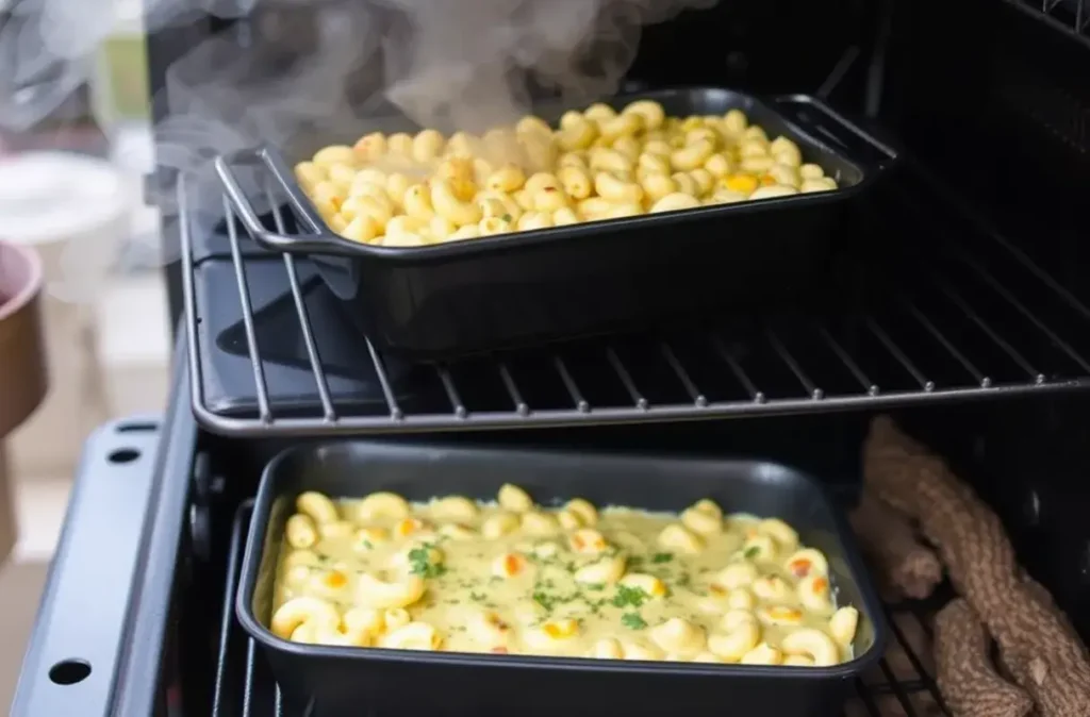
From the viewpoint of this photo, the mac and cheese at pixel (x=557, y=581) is 37 inches away.
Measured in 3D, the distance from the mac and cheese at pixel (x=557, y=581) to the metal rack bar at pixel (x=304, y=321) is 7 inches.
